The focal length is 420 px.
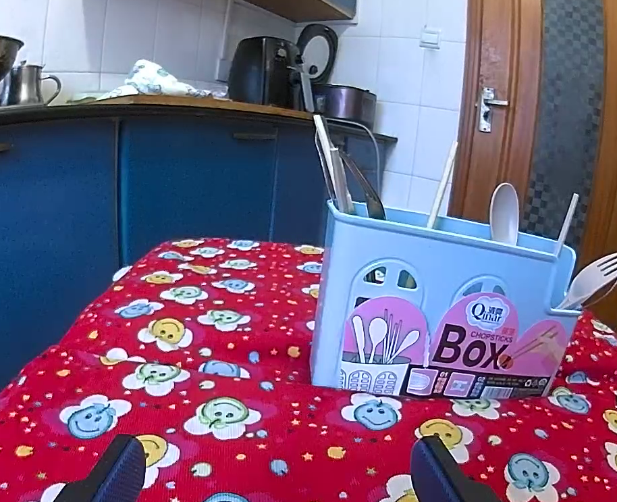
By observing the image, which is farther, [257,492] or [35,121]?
[35,121]

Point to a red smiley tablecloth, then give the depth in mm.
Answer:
(291,475), 172 mm

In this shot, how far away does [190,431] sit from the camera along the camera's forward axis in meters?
0.194

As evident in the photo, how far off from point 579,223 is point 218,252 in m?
1.407

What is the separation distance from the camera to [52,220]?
1.899 ft

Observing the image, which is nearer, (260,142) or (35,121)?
(35,121)

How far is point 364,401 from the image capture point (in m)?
0.238

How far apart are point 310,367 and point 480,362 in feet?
0.389

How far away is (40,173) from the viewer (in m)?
0.543

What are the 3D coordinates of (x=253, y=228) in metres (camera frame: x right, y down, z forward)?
(-0.137, -0.057, 1.048)

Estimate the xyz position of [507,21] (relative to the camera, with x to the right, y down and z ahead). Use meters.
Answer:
(0.767, -0.922, 1.312)

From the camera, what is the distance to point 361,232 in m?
0.230

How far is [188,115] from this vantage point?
0.778 meters

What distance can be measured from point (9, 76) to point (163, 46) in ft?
1.865

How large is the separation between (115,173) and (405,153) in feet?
4.141

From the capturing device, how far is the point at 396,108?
5.399 feet

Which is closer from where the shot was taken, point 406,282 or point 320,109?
point 406,282

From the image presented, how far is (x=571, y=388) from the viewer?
0.297 meters
